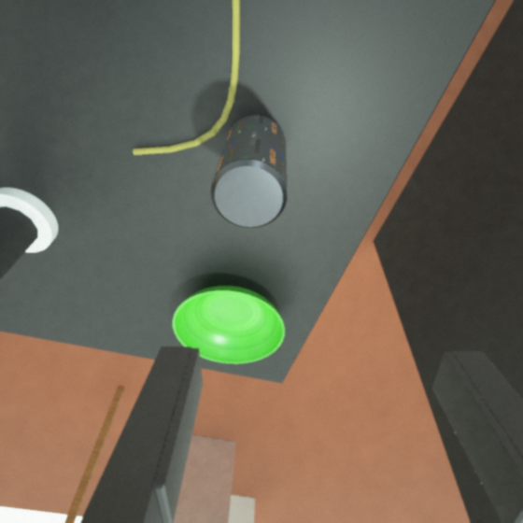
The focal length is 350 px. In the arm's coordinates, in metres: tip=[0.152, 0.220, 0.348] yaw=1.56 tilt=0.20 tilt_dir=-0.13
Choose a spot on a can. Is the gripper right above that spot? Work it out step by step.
Can: pixel (251, 174)
Where the gripper would land: (291, 85)
Offset right in the image ~ -0.034 m
Offset up in the image ~ -0.038 m
Image right, in the arm's axes = (cos(yaw), sin(yaw)) = (cos(1.56), sin(1.56)) = (0.011, 1.000)
Image up, in the arm's axes = (-sin(yaw), cos(yaw)) = (-1.000, 0.011)
Move = offset right * image right + offset up * image up = -0.034 * (0.011, 1.000) + (-0.038) * (-1.000, 0.011) = (0.038, -0.034) m
Target = tip + move = (0.152, 0.220) + (0.038, -0.034) = (0.190, 0.186) m
Length of the move = sqrt(0.038**2 + (-0.034)**2) = 0.051 m
Lined up (within 0.02 m)? 0.051 >= 0.02, so no
